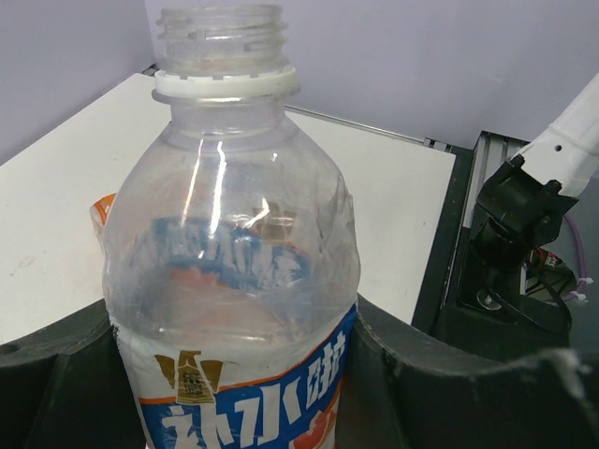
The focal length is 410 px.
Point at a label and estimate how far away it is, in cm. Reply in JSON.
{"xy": [269, 411], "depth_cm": 8.5}
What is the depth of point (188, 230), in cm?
7.7
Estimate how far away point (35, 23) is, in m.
0.675
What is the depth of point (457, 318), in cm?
48.7
